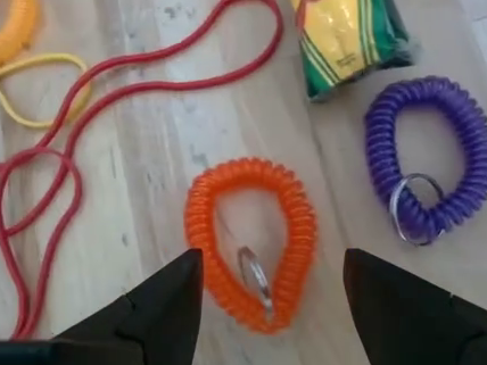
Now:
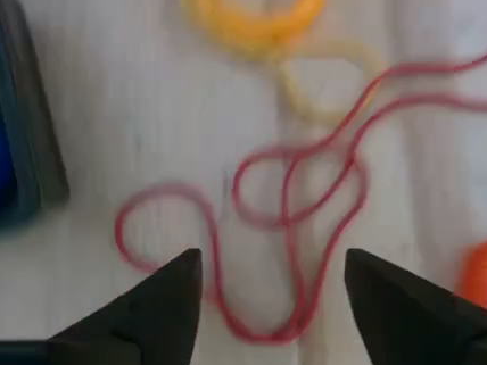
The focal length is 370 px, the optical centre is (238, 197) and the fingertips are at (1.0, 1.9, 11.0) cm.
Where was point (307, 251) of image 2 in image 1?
[32, 259]
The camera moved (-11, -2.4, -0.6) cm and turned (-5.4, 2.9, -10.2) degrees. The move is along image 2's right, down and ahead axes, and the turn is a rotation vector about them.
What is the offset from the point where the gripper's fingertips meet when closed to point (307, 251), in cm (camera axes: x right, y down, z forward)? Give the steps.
Match in image 1: (32, 259)
Lens distortion: small
Without the rotation = (32, 259) rotated by (5.4, -2.9, 10.2) degrees = (3, 185)
Parallax in x = 3 - 307 = -304 px
Pixels from centre = 3 - 238 = -235 px
Depth = (focal length * move right - pixels from centre * move ahead) / parallax = (370 * (-11) - (-235) * (-0.6)) / (-304) = (-4070 - 141) / (-304) = -4211 / (-304) = 13.9 cm
Right of the camera = (x - centre x) * depth / focal length = (307 - 238) * 13.9 / 370 = 2.6 cm
Down from the camera = (y - centre y) * depth / focal length = (251 - 197) * 13.9 / 370 = 2.0 cm
Offset = (right, down, depth) - fingertips = (2.6, 2.0, 13.9) - (1.0, 1.9, 11.0) = (1.6, 0.1, 2.9) cm
Would closing now pinch that exact spot? no
